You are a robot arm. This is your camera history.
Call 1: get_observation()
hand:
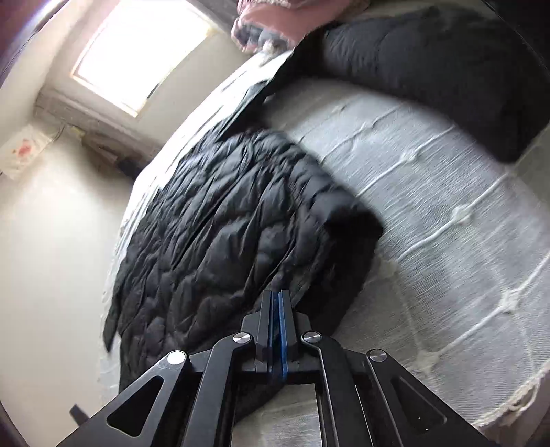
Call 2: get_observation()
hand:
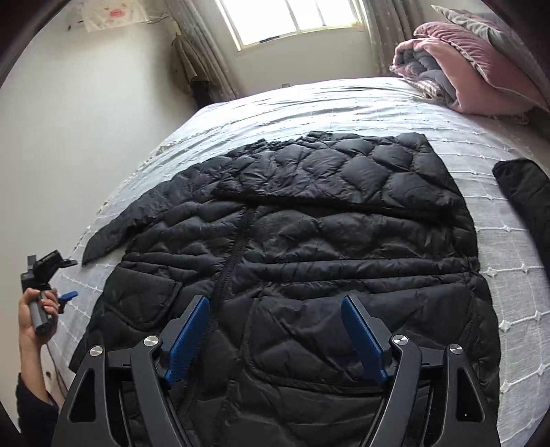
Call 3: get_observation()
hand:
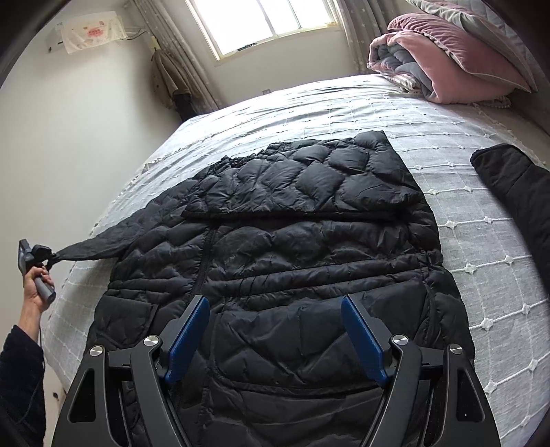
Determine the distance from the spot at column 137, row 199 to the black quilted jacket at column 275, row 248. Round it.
about 0.70 meters
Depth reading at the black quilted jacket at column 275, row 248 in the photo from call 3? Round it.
about 0.27 meters
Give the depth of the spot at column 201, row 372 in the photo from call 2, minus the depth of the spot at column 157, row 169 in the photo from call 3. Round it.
-0.67 meters
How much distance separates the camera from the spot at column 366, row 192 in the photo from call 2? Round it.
about 0.26 meters
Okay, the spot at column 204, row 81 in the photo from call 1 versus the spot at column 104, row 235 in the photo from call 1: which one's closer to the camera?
the spot at column 104, row 235 in the photo from call 1
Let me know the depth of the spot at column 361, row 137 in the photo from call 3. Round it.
about 0.35 meters
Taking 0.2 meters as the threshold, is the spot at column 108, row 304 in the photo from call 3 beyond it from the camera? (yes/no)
yes
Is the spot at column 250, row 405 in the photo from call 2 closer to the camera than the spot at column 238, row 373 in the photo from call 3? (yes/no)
yes
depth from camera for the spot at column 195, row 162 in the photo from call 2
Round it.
about 0.63 meters
